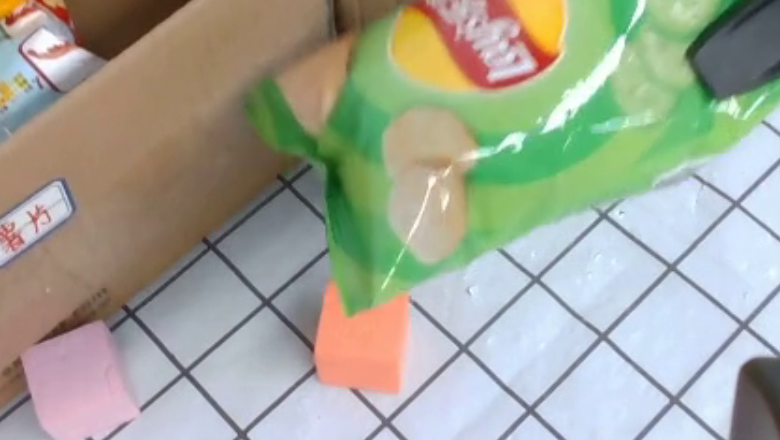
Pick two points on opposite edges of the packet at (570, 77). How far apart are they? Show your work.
Physical size ≈ 15.5 cm
Opposite edges: (326, 182), (719, 14)
Size in the image = √((719 − 326)² + (182 − 14)²) = 427 px
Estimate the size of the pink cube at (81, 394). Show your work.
Physical size ≈ 4.6 cm
Opposite edges: (60, 337), (96, 435)
Size in the image = √((96 − 60)² + (435 − 337)²) = 104 px
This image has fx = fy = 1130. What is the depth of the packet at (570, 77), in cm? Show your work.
Depth = focal length × physical size ÷ size in the image = 1130 × 15.5 ÷ 427 = 41.0 cm
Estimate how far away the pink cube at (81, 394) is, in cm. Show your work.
Depth = focal length × physical size ÷ size in the image = 1130 × 4.6 ÷ 104 = 50.0 cm
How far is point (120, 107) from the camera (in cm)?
42.0
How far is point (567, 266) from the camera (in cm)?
52.5
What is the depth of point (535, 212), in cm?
42.0
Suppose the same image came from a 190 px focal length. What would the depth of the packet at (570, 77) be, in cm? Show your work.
Depth = focal length × physical size ÷ size in the image = 190 × 15.5 ÷ 427 = 6.9 cm
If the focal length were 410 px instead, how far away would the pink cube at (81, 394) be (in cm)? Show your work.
Depth = focal length × physical size ÷ size in the image = 410 × 4.6 ÷ 104 = 18.1 cm
